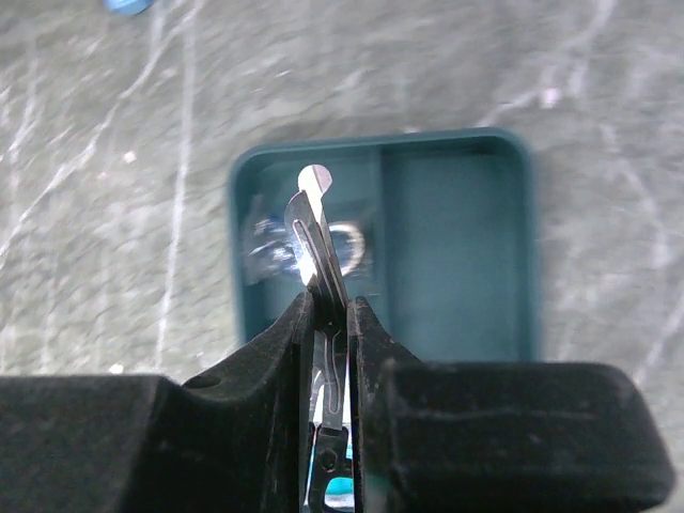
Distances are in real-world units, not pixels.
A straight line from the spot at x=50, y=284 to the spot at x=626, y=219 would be 34.1 centimeters long.
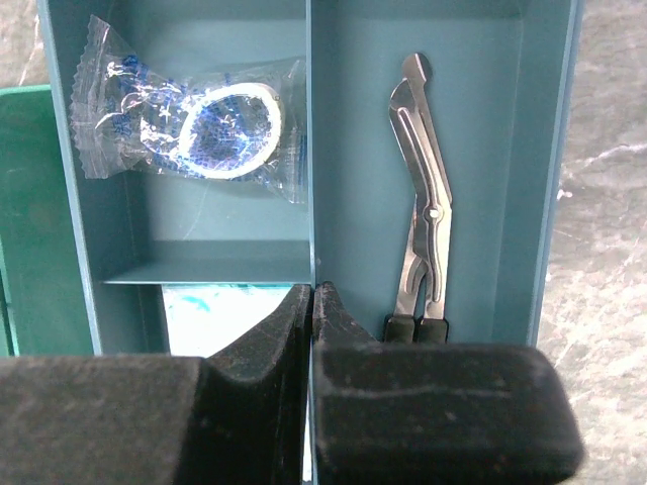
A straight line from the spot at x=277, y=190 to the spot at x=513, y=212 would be 8.7 centimeters long.
